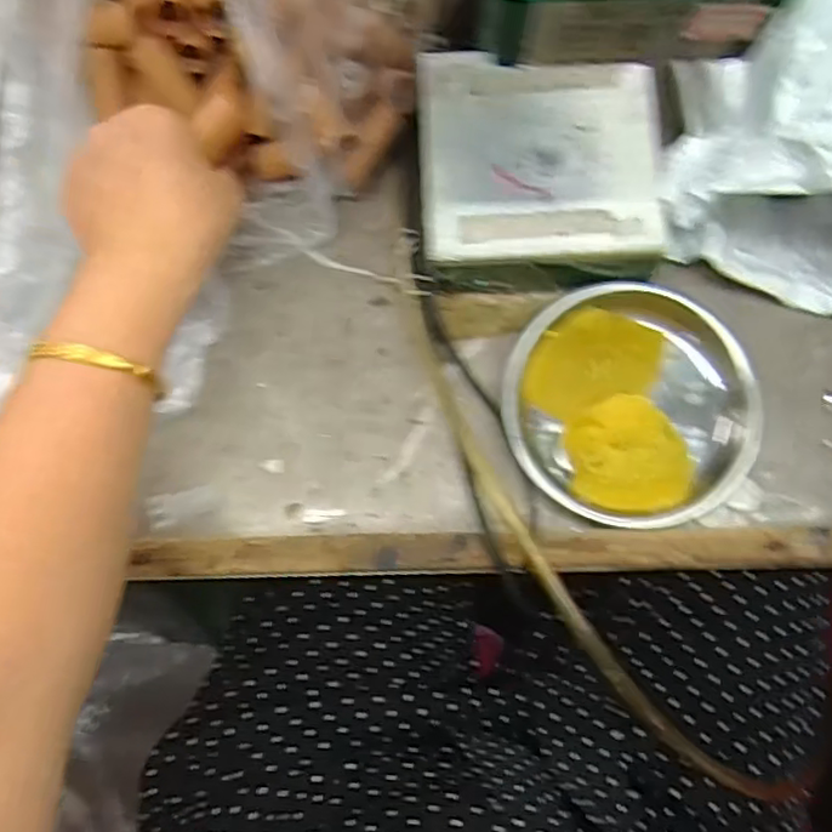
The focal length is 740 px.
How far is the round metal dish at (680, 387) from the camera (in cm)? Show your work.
Endpoints: (500, 406), (762, 406)
Physical span ≈ 14.1 cm
Apparent span = 762 - 500 = 262 px
Depth = focal length · physical span / apparent span = 740 · 14.1 / 262 = 39.8 cm
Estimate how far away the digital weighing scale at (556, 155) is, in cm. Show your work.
Endpoints: (419, 169), (659, 169)
Physical span ≈ 13.4 cm
Apparent span = 659 - 419 = 240 px
Depth = focal length · physical span / apparent span = 740 · 13.4 / 240 = 41.3 cm
